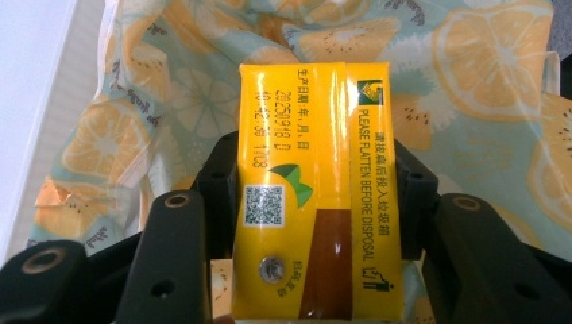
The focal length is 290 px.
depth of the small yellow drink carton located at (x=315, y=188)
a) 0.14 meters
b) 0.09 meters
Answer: b
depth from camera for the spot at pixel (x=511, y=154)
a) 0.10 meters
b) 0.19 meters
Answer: a
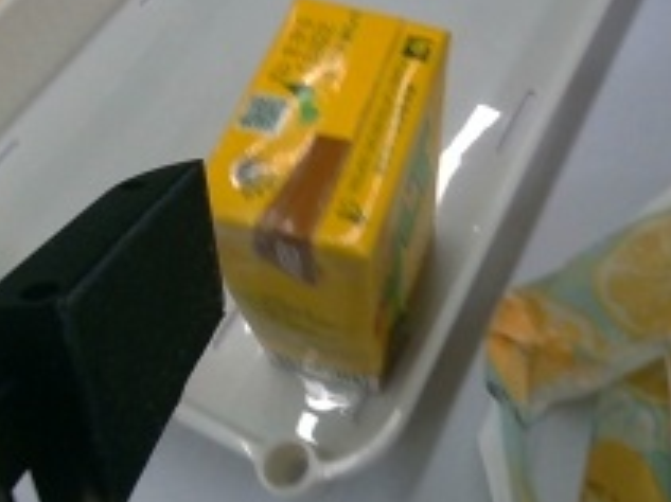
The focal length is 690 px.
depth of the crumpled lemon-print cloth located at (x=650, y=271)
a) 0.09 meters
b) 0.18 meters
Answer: b
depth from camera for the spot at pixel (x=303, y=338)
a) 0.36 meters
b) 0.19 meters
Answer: b
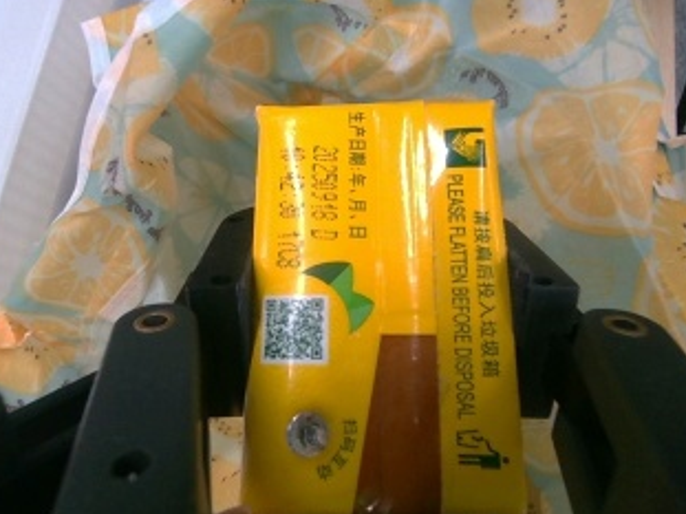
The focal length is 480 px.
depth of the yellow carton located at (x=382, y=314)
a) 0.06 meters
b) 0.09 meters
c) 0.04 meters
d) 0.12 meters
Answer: b
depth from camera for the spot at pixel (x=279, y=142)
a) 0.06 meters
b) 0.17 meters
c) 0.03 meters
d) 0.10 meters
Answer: d
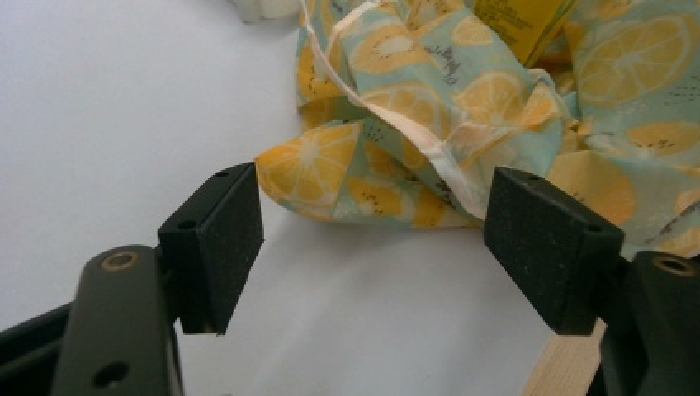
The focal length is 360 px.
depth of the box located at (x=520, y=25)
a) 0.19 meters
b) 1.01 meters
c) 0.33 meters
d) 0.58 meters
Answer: a
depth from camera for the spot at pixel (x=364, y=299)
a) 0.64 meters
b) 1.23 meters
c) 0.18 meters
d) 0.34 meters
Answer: c
